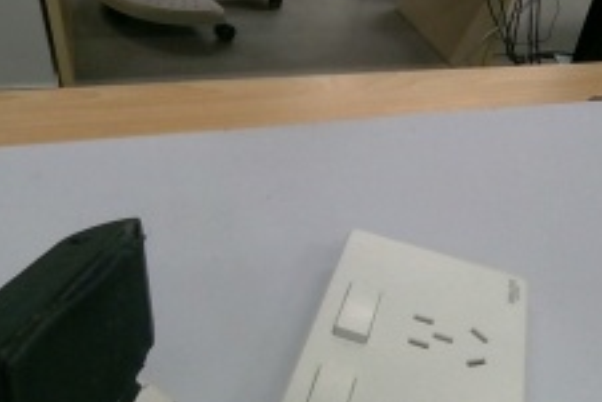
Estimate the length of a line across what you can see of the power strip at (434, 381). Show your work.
Real span ≈ 8.9 cm
Endpoints: (291, 379), (523, 383)
Apparent span = sqrt((523 - 291)^2 + (383 - 379)^2) = 232 px
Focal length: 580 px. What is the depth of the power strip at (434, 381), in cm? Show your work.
Depth = focal length * real span / apparent span = 580 * 8.9 / 232 = 22.2 cm
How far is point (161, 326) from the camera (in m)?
0.244
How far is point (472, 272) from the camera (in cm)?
26.3
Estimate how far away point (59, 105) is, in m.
0.386
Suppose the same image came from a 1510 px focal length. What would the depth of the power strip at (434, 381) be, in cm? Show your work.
Depth = focal length * real span / apparent span = 1510 * 8.9 / 232 = 57.9 cm
